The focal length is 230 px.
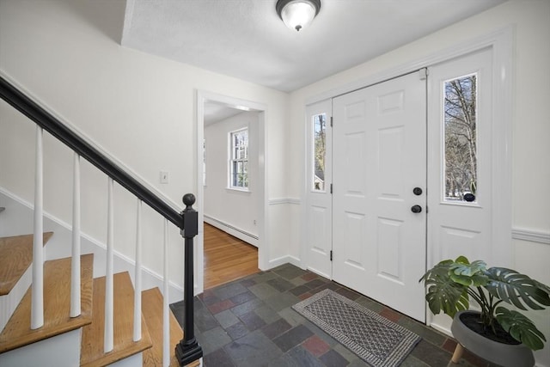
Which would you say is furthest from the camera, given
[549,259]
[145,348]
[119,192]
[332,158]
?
[332,158]

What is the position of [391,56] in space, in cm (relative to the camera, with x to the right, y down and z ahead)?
(106, -116, 209)

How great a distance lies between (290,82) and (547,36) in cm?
206

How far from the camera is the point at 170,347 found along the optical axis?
140 centimetres

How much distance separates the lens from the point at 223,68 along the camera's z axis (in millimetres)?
2416

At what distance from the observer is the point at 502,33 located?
1501 mm

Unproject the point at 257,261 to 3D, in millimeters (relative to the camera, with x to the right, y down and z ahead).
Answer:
(-247, 1098, 3229)

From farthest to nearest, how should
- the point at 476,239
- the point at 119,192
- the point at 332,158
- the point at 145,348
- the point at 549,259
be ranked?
1. the point at 332,158
2. the point at 119,192
3. the point at 476,239
4. the point at 549,259
5. the point at 145,348

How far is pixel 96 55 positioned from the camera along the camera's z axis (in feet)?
6.09

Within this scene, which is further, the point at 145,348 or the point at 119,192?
the point at 119,192

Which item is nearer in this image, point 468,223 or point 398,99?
point 468,223

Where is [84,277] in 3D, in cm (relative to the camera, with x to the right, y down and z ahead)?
(-117, 57, 141)

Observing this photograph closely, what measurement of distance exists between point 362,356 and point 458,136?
5.72 feet

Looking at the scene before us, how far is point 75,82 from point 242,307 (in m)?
2.34

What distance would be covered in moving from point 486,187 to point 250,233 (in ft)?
10.5

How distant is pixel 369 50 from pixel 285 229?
2252 millimetres

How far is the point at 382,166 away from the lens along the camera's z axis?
2160mm

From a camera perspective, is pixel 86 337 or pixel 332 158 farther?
pixel 332 158

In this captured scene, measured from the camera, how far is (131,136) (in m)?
2.03

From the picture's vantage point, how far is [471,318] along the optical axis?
4.80ft

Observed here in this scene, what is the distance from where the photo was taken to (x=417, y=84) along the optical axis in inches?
75.9

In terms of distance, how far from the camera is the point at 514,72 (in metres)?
1.46

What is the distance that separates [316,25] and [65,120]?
1.96 metres
